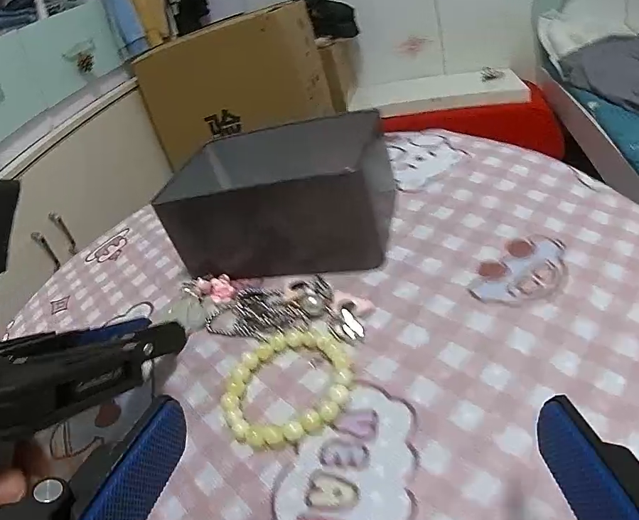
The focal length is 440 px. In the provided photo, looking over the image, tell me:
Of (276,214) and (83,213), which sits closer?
(276,214)

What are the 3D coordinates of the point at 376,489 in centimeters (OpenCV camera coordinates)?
(2.1, 9.1, 15.7)

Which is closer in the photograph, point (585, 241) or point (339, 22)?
point (585, 241)

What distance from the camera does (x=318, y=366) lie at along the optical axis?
218 millimetres

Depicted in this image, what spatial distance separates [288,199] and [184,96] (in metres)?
1.003

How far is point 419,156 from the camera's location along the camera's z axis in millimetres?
354

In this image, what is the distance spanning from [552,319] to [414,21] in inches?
63.62

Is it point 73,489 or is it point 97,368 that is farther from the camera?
point 97,368

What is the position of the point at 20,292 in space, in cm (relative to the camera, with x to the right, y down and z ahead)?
(-60.2, 5.7, 73.2)

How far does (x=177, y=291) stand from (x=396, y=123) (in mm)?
1260

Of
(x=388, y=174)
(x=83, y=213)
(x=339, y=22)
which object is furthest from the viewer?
(x=339, y=22)

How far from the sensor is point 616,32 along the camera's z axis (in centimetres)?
121.0

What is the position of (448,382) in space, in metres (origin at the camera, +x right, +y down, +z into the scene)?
(0.058, 0.055, 0.187)

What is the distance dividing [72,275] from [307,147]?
26.5 centimetres

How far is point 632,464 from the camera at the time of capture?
0.065m

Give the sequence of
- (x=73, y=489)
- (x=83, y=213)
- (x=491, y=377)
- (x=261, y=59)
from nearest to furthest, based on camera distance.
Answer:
(x=73, y=489)
(x=491, y=377)
(x=83, y=213)
(x=261, y=59)

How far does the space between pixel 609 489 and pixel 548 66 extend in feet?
5.504

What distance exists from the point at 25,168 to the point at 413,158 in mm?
821

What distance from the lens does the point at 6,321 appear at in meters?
0.686

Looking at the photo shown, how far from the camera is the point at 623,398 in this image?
150mm

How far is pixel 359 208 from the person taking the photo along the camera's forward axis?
9.39 inches

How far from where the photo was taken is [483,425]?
16.5 centimetres

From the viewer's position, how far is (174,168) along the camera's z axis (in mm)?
1250
